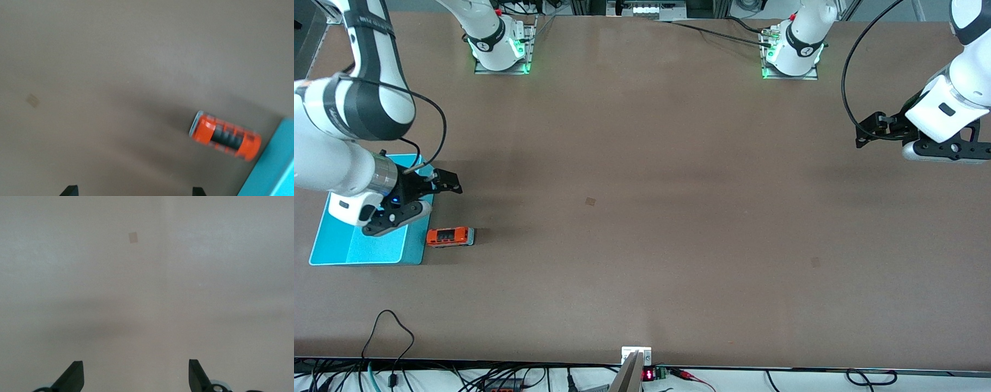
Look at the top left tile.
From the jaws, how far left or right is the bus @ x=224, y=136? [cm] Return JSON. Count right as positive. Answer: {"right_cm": 14.0}
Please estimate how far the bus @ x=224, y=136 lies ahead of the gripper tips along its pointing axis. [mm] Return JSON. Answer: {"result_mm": 166}
